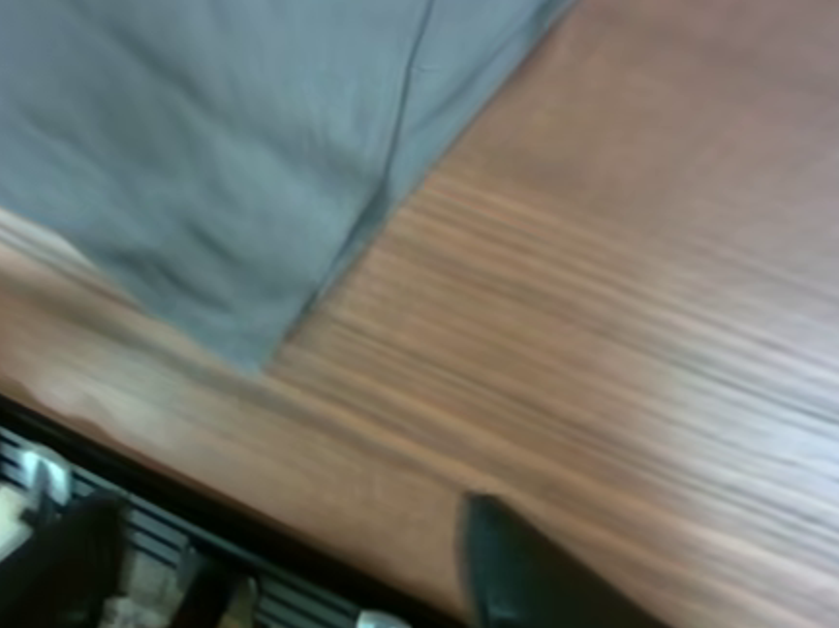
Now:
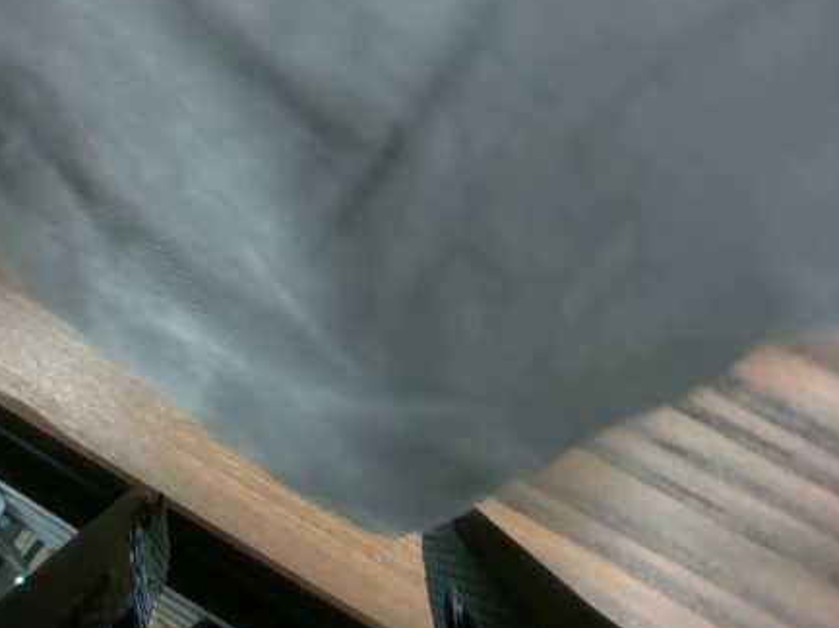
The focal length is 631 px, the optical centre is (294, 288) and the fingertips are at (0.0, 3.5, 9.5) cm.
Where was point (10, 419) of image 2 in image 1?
[81, 437]
